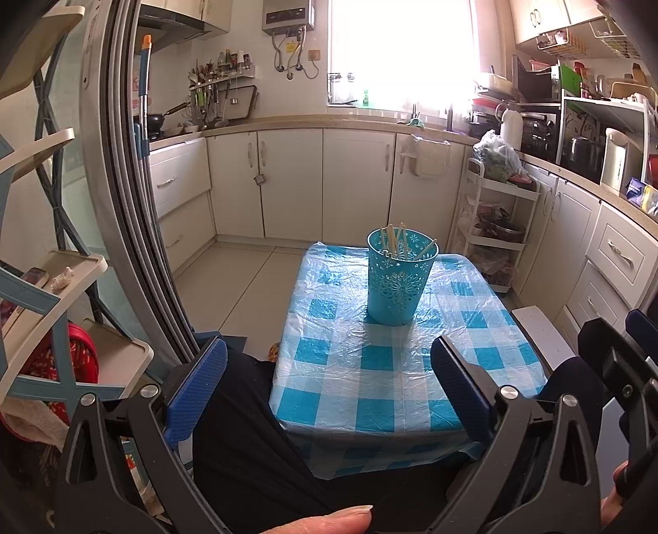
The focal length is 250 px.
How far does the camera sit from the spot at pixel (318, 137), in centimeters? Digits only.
118

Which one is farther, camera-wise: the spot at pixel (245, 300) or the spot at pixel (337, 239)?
spot at pixel (337, 239)

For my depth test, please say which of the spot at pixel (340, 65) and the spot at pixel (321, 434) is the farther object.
spot at pixel (340, 65)

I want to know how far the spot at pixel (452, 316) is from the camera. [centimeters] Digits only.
49

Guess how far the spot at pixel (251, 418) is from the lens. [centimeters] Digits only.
28

